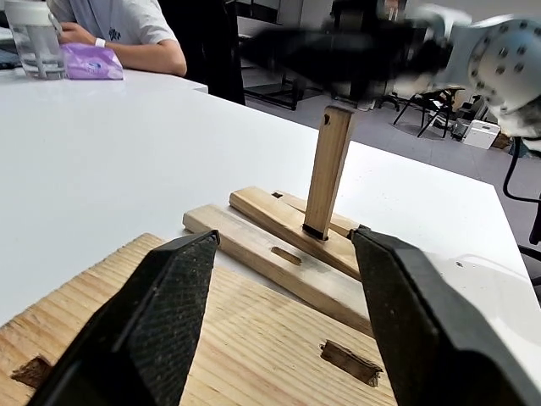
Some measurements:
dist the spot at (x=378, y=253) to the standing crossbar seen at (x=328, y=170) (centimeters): 14.6
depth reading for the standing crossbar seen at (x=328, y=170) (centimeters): 21.3
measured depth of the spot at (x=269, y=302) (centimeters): 17.7
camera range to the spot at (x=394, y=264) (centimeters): 6.6
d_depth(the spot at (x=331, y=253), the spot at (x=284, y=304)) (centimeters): 5.2
